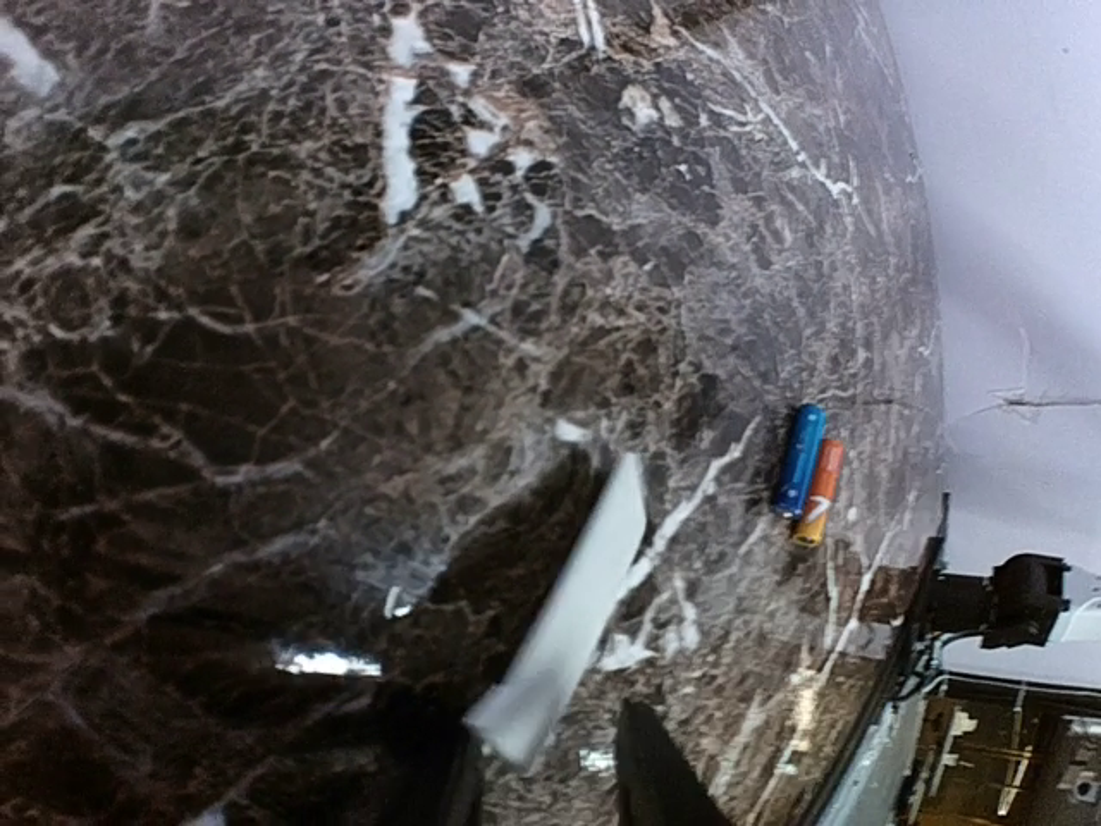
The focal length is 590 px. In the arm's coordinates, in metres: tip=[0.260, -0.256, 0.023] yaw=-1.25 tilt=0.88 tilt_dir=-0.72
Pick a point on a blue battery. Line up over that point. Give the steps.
Blue battery: pixel (809, 429)
Spot straight below the gripper: (521, 714)
Gap right in the image ≈ 0.136 m
Gap up in the image ≈ 0.045 m
Image right, in the arm's axes = (cos(yaw), sin(yaw)) = (cos(-1.25), sin(-1.25)) = (0.315, -0.949)
Image up, in the arm's axes = (-sin(yaw), cos(yaw)) = (0.949, 0.315)
Move = gap right × image right + gap up × image up = 0.136 × (0.315, -0.949) + 0.045 × (0.949, 0.315) = (0.086, -0.115) m
Target = tip + move = (0.260, -0.256) + (0.086, -0.115) = (0.346, -0.371) m
Distance to move = √(0.086² + (-0.115)²) = 0.144 m
Lined up before the move (within 0.02 m)? 0.144 ≥ 0.02, so no
